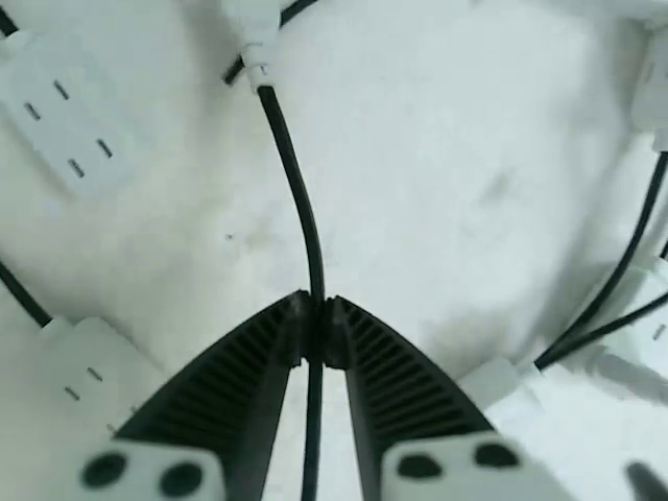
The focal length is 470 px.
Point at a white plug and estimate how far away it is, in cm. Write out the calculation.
Location: (56, 96)
Edge pixels: (25, 137), (106, 79)
Apparent size = sqrt((106 - 25)^2 + (137 - 79)^2) = 100 px
Physical size ≈ 3.4 cm
Depth = focal length * physical size / apparent size = 470 * 3.4 / 100 = 16.0 cm
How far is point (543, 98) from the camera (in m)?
0.180
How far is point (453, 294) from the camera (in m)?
0.196
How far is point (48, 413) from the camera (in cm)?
20.8
